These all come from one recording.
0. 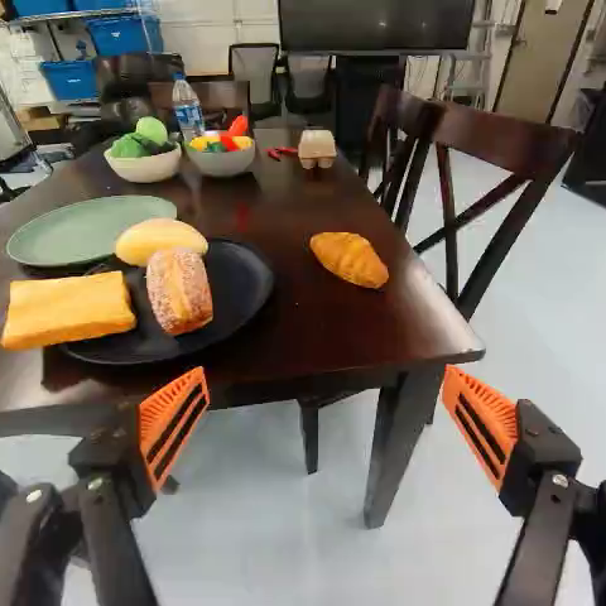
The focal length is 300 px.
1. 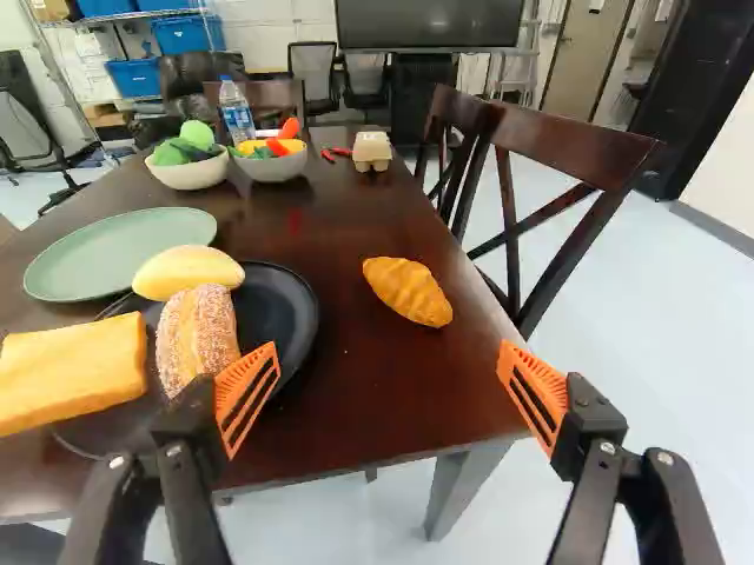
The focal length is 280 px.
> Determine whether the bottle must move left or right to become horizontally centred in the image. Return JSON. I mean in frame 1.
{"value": "right"}
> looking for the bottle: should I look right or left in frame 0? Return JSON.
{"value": "left"}
